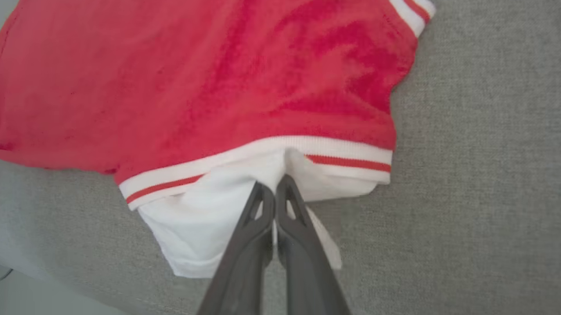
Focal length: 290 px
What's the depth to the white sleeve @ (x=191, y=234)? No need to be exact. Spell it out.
fourteen centimetres
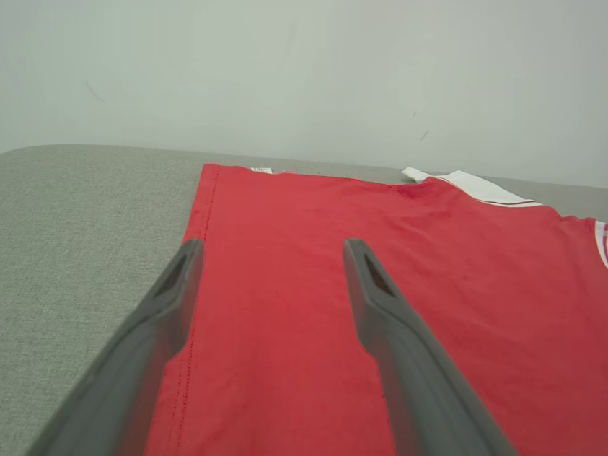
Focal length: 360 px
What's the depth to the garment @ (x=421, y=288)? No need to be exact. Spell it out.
twenty-nine centimetres
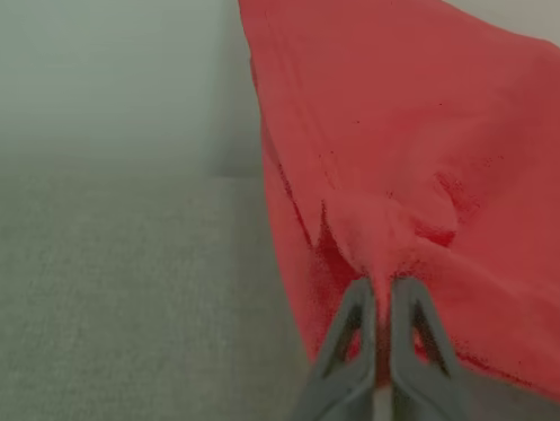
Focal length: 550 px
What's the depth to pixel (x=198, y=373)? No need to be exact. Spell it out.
eighteen centimetres
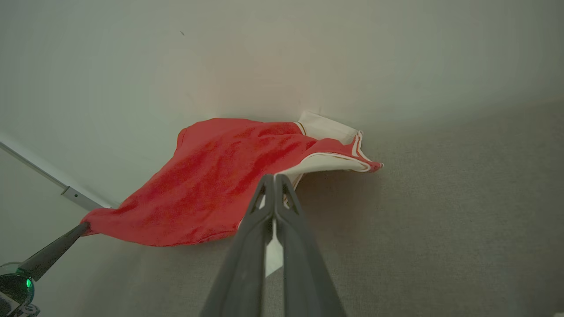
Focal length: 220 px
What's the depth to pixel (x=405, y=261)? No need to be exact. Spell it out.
nineteen centimetres
